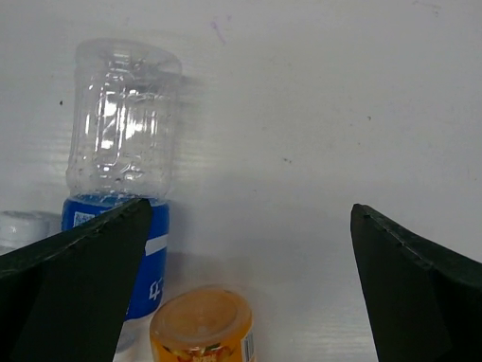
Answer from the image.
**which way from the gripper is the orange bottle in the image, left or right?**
Left

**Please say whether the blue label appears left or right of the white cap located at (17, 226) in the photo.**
Right

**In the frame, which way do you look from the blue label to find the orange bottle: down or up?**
Down

